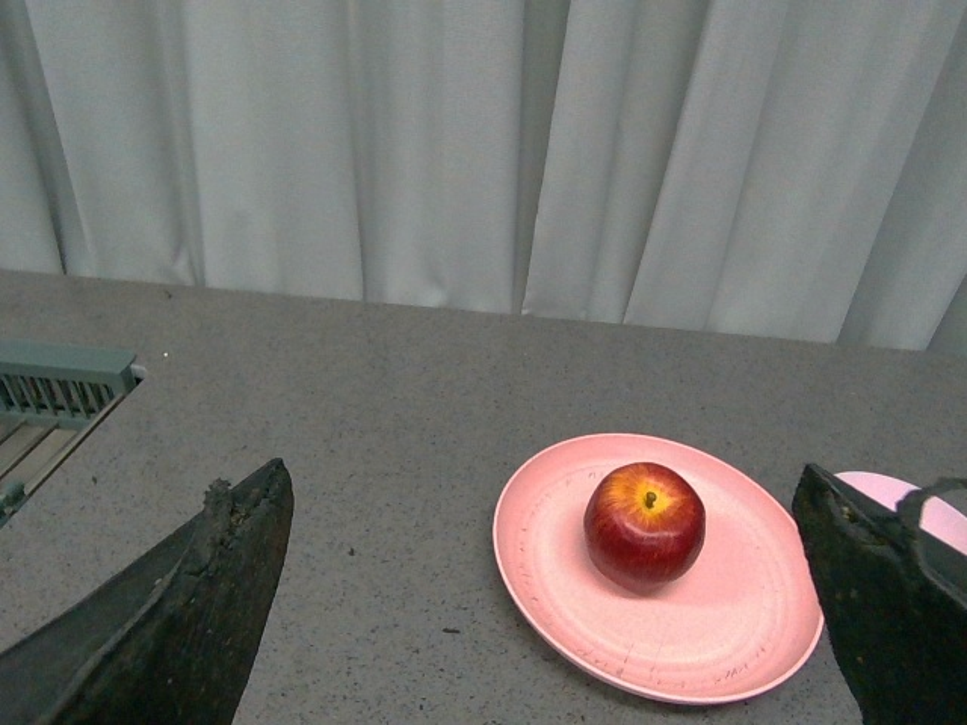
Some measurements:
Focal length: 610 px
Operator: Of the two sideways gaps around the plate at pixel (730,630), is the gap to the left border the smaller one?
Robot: No.
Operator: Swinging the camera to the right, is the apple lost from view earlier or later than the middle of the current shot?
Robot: Later.
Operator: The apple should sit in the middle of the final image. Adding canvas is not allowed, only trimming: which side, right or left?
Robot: Left.
